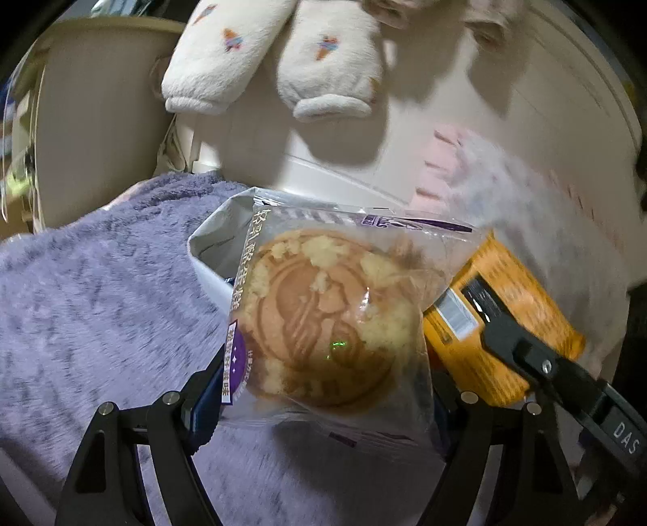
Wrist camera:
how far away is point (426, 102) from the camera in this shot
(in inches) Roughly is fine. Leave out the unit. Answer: 12
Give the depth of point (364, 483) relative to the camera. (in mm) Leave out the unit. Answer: 159
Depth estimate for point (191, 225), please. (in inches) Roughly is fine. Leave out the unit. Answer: 13
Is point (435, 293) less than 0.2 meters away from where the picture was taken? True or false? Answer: True
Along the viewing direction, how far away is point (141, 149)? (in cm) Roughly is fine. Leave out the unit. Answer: 40
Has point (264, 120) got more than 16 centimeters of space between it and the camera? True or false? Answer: True
